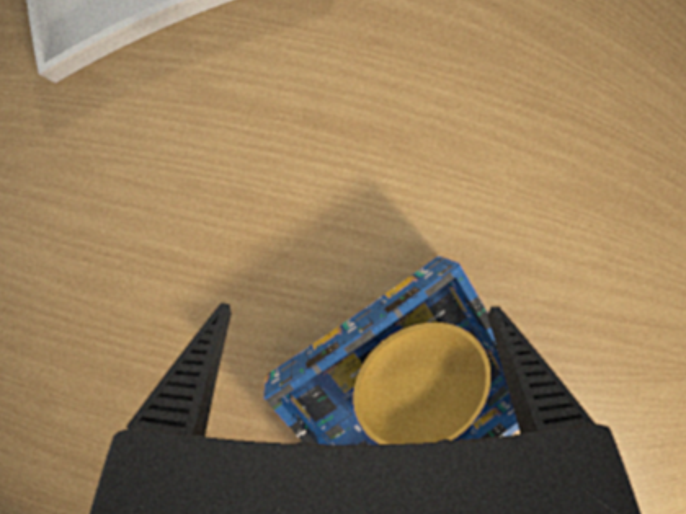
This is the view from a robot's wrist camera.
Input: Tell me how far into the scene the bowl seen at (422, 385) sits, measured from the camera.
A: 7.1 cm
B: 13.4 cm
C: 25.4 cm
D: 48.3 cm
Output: C
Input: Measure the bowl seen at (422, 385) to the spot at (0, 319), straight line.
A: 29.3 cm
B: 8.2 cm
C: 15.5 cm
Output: A
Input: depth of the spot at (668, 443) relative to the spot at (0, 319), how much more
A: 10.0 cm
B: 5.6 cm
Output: A
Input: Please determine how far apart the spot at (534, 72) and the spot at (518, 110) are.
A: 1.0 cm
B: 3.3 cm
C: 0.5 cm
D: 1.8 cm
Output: B
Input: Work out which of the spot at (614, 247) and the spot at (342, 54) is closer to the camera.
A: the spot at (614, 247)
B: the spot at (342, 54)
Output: B
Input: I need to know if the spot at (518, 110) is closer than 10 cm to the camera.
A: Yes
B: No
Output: B
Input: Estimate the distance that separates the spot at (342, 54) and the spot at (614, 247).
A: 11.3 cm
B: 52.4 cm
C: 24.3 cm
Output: C
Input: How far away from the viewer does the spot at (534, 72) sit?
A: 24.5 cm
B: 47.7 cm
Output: A
